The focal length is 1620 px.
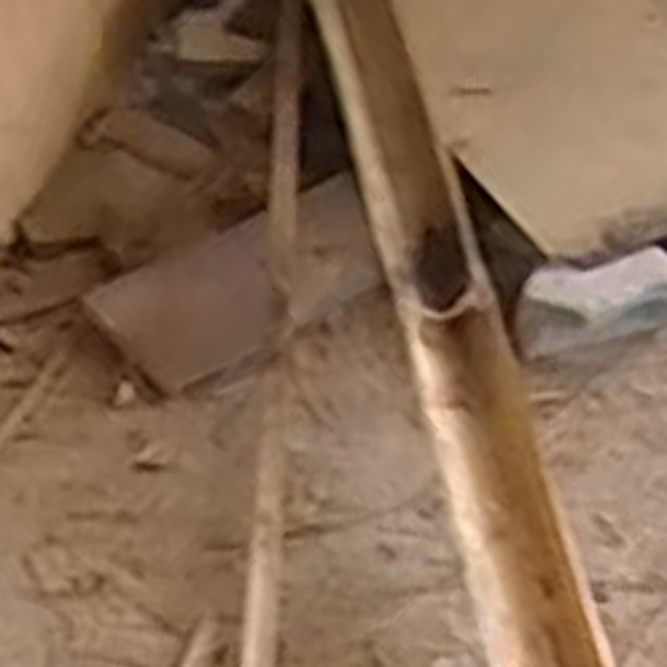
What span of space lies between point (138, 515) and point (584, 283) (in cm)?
36.9

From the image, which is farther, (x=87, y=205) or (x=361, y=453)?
(x=87, y=205)

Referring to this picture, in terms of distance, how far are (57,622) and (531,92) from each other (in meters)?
0.666

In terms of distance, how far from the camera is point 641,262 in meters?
1.240

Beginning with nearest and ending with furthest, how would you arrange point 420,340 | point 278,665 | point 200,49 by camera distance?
point 278,665 → point 420,340 → point 200,49

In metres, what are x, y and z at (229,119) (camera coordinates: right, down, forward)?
(-0.093, -0.193, 1.469)

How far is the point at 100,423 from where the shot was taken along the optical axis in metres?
1.208

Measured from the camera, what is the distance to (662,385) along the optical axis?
48.29 inches

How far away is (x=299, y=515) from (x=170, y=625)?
129mm

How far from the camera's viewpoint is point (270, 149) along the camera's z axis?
1.398 metres

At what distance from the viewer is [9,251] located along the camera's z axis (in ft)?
4.457

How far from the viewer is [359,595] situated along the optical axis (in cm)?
106.3

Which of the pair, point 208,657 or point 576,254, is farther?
point 576,254

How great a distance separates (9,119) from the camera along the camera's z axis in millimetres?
1348

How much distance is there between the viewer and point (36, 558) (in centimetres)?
110.7

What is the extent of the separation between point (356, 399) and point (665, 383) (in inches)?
9.41

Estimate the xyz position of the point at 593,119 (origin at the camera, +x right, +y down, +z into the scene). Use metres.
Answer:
(0.229, -0.189, 1.414)

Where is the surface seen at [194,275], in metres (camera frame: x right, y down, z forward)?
(-0.115, -0.048, 1.356)

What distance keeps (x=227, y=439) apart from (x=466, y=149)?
0.340 metres

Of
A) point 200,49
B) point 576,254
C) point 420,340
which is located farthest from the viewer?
point 200,49

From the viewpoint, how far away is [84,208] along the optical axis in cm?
140.6

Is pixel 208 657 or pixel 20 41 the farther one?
pixel 20 41

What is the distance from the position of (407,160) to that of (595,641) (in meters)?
0.444
